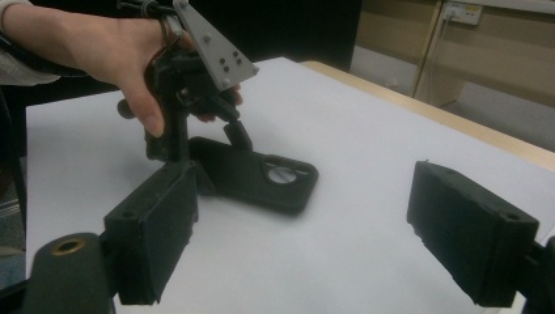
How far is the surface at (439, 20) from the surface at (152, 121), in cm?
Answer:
170.2 centimetres
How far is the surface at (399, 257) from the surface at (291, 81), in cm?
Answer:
39.6 centimetres
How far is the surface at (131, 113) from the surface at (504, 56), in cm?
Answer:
164.7 centimetres
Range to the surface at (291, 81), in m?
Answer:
0.549 metres
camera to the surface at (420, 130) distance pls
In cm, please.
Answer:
40.7 centimetres
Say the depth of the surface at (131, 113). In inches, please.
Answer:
11.9 inches
